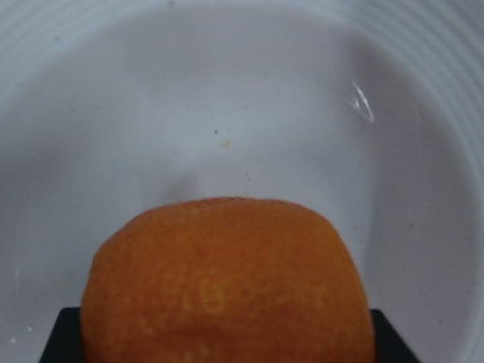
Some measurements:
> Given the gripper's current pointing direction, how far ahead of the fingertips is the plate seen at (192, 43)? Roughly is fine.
0.03 metres
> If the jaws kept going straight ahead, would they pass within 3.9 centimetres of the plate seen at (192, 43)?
no
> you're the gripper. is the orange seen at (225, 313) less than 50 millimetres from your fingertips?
yes
